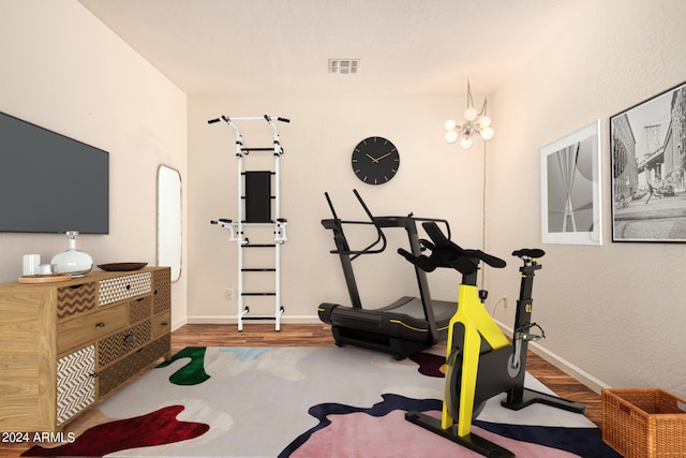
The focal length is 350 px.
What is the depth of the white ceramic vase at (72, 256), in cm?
209.8
